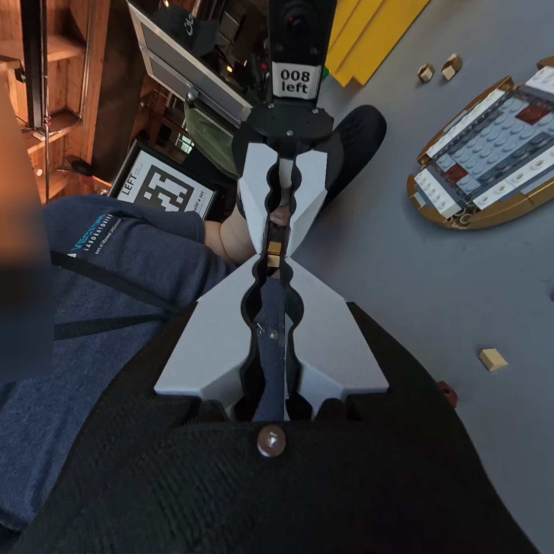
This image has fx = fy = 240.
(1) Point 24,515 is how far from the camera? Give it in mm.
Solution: 179 millimeters.
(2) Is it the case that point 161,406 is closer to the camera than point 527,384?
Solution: Yes.
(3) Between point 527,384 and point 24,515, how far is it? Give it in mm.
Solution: 339 millimeters.
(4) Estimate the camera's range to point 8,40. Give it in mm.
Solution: 2861 millimeters.
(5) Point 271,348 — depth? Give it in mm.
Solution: 264 millimeters.
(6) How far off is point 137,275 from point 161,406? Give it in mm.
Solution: 269 millimeters.
